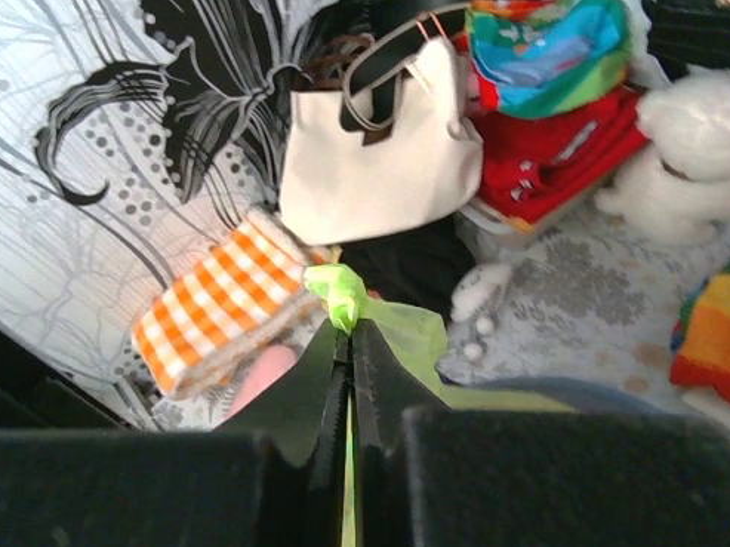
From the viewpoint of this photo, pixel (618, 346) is 658 mm away.
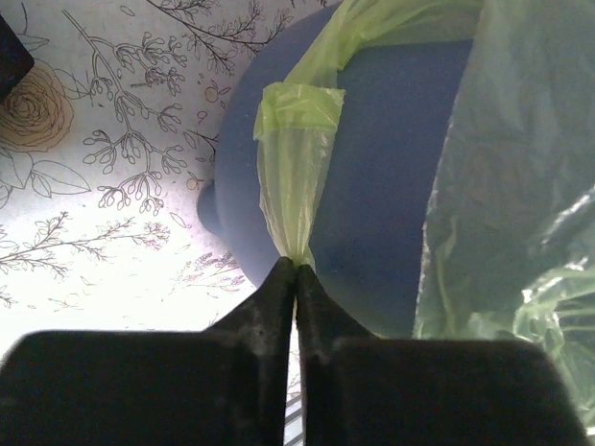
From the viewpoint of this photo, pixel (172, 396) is 32 mm away.
